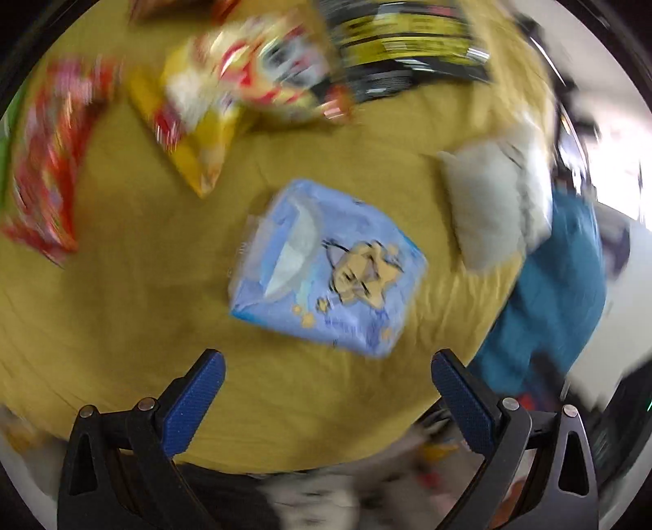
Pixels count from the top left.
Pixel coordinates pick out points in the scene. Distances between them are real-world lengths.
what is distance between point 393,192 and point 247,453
About 22.9 cm apart.
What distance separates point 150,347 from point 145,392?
3.3 cm
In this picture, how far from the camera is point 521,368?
It's roughly 40.9 cm from the lens.
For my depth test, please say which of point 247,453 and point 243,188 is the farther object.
Probably point 247,453.
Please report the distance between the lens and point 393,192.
Its depth is about 15.8 cm.
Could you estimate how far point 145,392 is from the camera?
Point 145,392 sits about 10.6 cm away.
